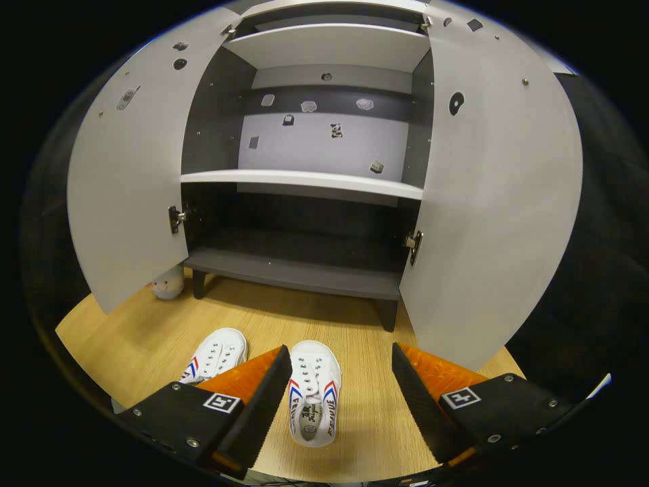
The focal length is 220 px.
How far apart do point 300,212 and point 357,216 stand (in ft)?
0.515

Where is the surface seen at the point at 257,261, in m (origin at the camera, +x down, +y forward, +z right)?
(0.038, 0.401, -0.129)

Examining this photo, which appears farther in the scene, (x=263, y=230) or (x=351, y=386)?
(x=263, y=230)

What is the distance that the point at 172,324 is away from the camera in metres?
0.336

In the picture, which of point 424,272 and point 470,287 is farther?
point 424,272

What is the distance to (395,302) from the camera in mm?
373

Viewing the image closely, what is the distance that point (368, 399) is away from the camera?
0.771 feet

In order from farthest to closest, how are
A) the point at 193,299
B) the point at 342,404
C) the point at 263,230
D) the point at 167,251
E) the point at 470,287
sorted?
the point at 263,230, the point at 193,299, the point at 167,251, the point at 342,404, the point at 470,287

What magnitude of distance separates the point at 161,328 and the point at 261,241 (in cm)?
32.5

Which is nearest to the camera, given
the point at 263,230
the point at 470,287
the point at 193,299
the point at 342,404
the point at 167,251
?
the point at 470,287

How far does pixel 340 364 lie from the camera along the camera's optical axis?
0.303 metres

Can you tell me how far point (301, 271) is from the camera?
38.1 cm

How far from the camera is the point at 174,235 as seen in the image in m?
0.335

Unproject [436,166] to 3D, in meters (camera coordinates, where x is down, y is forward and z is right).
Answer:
(-0.123, 0.256, 0.154)

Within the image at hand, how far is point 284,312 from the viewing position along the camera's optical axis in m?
0.419

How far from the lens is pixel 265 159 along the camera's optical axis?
2.068 feet

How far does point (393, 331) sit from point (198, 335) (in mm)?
382

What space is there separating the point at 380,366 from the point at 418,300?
0.151 m

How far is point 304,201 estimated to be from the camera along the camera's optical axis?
0.579m

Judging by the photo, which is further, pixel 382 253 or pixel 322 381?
pixel 382 253

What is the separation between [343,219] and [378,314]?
0.979 ft

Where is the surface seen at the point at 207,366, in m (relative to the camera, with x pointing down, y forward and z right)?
(0.201, 0.236, -0.175)

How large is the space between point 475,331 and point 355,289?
0.211 metres
